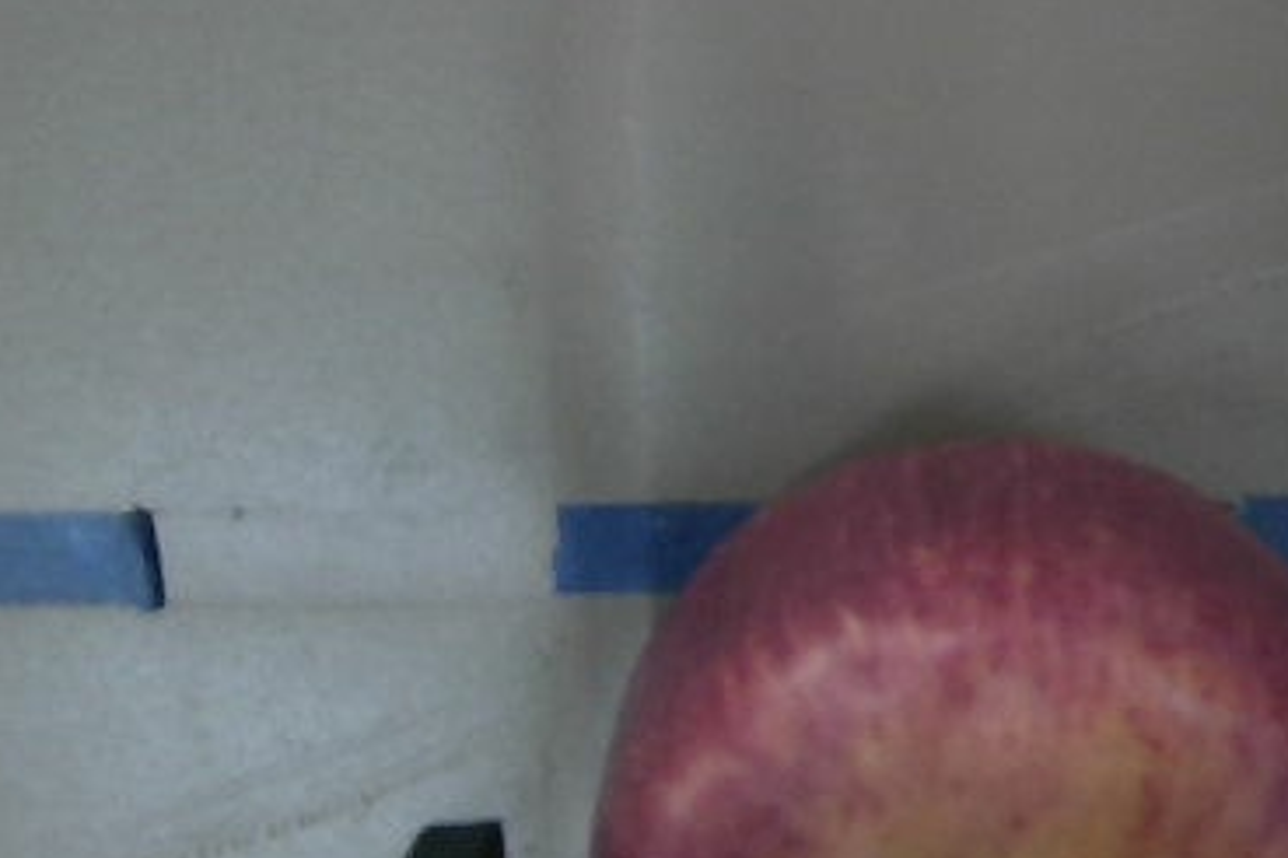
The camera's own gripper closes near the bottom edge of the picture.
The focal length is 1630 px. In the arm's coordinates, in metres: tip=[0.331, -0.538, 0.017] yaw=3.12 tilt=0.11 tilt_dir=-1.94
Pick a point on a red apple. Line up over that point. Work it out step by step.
Red apple: at (1013, 793)
Where the gripper would land: (991, 848)
Offset right in the image ≈ -0.002 m
Offset up in the image ≈ 0.020 m
Image right, in the arm's axes = (cos(yaw), sin(yaw)) = (cos(3.12), sin(3.12)) = (-1.000, 0.022)
Image up, in the arm's axes = (-sin(yaw), cos(yaw)) = (-0.022, -1.000)
Move = offset right * image right + offset up * image up = -0.002 * (-1.000, 0.022) + 0.020 * (-0.022, -1.000) = (0.002, -0.020) m
New position = tip + move = (0.331, -0.538) + (0.002, -0.020) = (0.333, -0.558) m
Length of the move = sqrt(0.002^2 + (-0.020)^2) = 0.02010 m
Already lined up (within 0.02 m)? 0.02010 >= 0.02, so no
